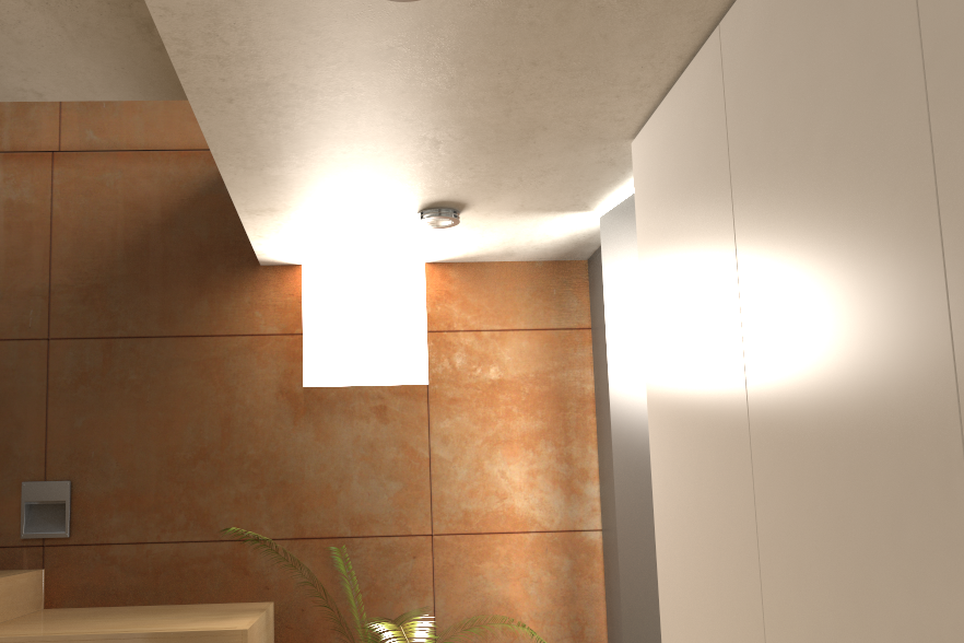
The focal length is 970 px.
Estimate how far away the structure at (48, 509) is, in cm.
453.9
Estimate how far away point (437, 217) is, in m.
3.926
